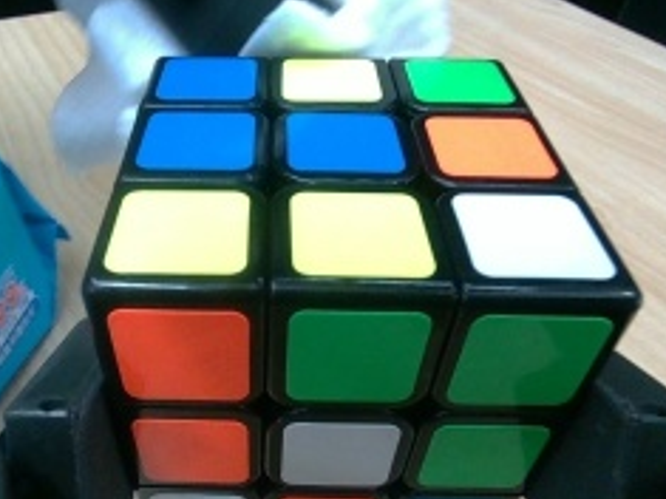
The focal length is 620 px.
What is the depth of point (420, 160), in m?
0.069
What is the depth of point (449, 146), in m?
0.071
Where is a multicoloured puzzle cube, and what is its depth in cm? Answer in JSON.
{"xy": [364, 296], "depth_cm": 5.6}
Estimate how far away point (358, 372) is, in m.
0.063
